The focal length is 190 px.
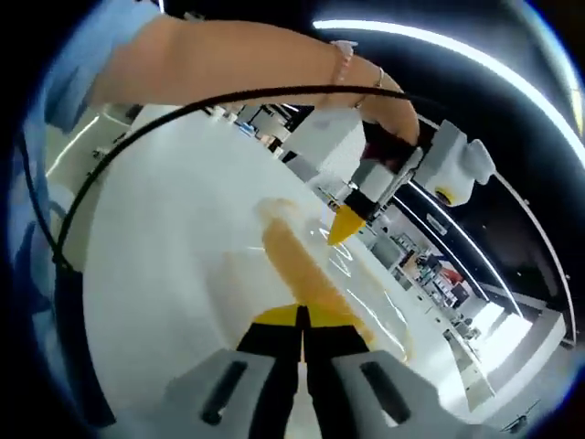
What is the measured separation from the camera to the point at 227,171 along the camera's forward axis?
418 millimetres

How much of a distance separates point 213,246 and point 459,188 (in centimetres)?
25.7

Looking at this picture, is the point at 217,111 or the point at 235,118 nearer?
the point at 217,111

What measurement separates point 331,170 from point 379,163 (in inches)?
125.76

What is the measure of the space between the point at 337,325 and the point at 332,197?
9.295ft

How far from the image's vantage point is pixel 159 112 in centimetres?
36.3

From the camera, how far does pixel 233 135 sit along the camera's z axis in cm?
93.3

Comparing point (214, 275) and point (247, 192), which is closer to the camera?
point (214, 275)

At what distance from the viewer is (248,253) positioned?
0.233m

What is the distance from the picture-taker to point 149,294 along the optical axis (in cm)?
9.5

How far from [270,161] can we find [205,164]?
2.547 ft

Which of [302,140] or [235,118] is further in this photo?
[302,140]

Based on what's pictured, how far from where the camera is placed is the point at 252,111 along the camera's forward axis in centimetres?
526.0

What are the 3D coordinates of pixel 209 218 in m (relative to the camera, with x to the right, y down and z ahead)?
(-0.121, -0.005, 0.228)

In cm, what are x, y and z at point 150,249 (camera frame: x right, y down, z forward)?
(-12.8, 2.3, 12.2)

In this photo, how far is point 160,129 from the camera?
304 mm

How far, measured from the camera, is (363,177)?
0.533 ft

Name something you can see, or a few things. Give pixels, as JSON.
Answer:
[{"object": "black cable", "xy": [186, 109]}, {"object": "long yellow latch", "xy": [306, 271]}]
